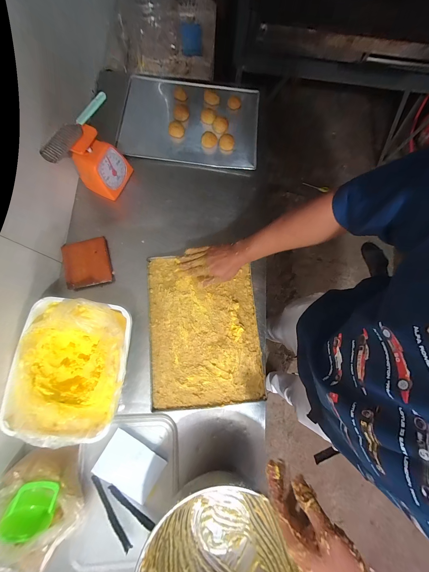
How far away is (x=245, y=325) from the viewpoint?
0.595 meters

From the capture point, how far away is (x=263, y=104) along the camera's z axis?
1.348 metres

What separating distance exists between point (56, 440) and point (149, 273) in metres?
0.429

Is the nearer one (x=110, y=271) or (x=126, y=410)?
(x=126, y=410)

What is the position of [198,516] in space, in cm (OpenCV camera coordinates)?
(-4.0, 56.2, 53.0)

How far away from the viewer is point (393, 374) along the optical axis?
23.8 centimetres

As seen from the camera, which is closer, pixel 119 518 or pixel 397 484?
pixel 397 484

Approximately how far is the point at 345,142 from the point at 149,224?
1703mm

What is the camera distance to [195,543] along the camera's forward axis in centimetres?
51.8

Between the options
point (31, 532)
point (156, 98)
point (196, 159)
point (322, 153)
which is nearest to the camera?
point (31, 532)

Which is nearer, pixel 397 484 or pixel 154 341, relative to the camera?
pixel 397 484

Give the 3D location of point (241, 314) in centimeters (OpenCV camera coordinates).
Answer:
(7.5, 7.8, 60.2)

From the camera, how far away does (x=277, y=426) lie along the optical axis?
4.358ft

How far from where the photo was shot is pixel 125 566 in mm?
489

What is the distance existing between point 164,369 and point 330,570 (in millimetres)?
436

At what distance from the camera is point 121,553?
492 mm

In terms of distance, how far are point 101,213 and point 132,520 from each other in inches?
32.03

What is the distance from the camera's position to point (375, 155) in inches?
63.83

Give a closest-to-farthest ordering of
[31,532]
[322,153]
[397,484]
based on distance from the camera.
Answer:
[397,484], [31,532], [322,153]

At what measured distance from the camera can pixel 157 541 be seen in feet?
1.478

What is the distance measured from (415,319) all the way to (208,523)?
66.0cm

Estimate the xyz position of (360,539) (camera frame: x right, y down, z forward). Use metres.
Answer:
(0.811, 1.405, 1.205)

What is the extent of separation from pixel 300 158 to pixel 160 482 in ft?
6.464
